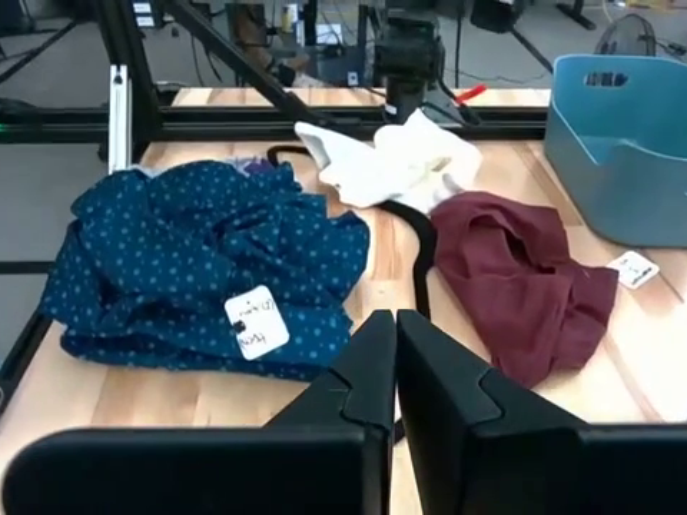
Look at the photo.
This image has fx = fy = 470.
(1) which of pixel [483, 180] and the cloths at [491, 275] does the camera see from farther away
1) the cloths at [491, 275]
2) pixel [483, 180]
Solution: 2) pixel [483, 180]
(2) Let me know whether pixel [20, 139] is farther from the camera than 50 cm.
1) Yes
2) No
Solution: 1) Yes
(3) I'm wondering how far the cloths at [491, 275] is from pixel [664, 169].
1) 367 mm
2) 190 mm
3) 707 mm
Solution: 2) 190 mm
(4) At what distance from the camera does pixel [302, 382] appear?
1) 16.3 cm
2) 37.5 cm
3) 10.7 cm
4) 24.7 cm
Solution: 2) 37.5 cm
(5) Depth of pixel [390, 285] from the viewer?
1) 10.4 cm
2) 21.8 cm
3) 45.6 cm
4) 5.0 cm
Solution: 3) 45.6 cm
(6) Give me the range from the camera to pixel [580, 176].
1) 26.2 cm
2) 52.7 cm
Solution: 2) 52.7 cm
